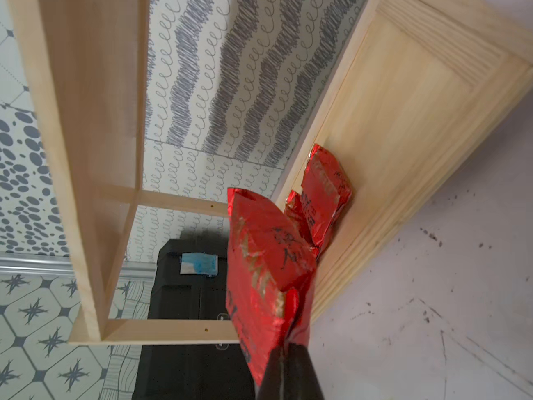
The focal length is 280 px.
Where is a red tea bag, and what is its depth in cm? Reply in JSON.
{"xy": [326, 185], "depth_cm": 23.5}
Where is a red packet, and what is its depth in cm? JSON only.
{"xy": [271, 263], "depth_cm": 9.5}
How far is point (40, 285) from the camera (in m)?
0.620
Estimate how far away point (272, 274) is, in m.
0.092
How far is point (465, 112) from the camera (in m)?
0.150
